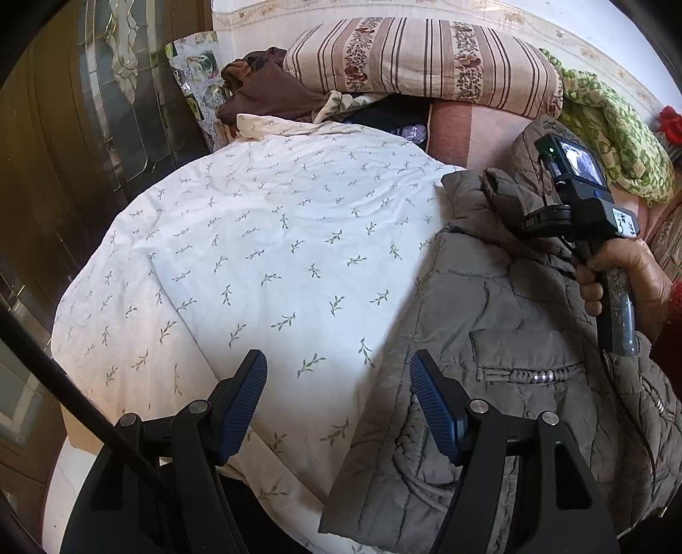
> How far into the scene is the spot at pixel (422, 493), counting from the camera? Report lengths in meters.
About 0.116 meters
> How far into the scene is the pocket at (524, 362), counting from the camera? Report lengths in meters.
About 0.184 meters
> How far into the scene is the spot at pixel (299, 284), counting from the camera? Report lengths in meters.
About 0.274 meters
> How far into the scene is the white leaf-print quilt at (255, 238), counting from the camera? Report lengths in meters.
About 0.329 meters
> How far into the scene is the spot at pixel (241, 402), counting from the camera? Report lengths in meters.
About 0.082 meters
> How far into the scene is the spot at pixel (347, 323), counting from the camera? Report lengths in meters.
About 0.242 meters
